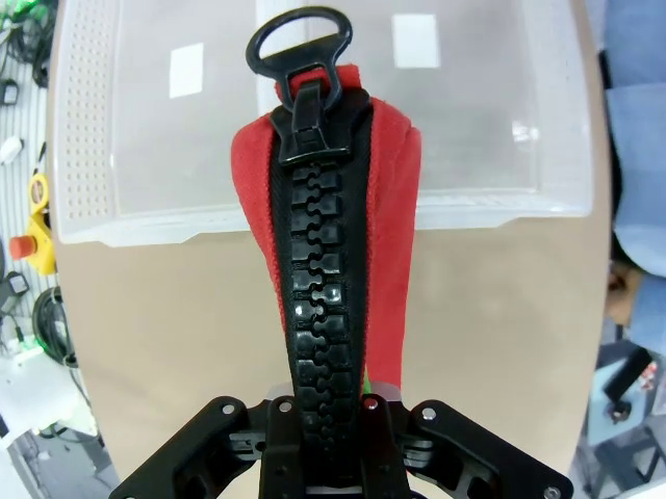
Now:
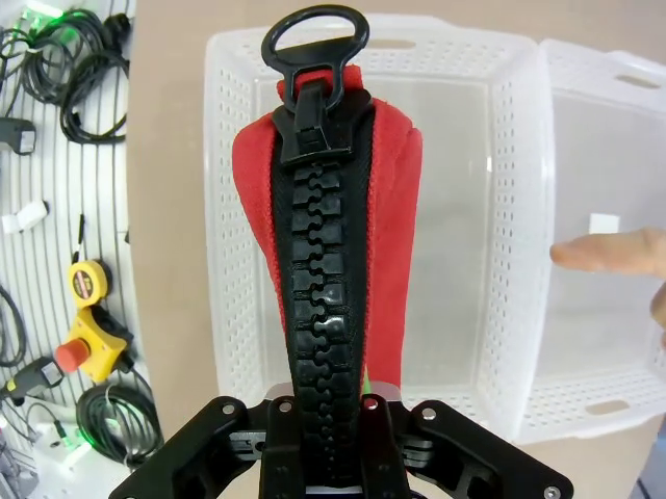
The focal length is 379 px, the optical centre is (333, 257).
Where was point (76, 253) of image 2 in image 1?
[36, 169]
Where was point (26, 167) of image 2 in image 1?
[10, 116]
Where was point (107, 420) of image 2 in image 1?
[56, 323]
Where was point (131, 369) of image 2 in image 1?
hidden
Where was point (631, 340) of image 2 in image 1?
[498, 154]
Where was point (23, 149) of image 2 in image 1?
[7, 100]
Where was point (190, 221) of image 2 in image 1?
hidden
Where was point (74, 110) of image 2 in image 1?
[43, 66]
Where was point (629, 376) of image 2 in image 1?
[502, 198]
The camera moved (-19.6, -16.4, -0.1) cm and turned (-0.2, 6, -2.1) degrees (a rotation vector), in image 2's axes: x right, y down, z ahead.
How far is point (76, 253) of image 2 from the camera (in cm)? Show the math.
Same point in image 1: (36, 169)
Lens distortion: too large to triangulate
Depth by eye ≈ 42.8 cm
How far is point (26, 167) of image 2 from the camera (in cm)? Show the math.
Same point in image 1: (10, 116)
Lens distortion: too large to triangulate
Depth by eye ≈ 44.4 cm
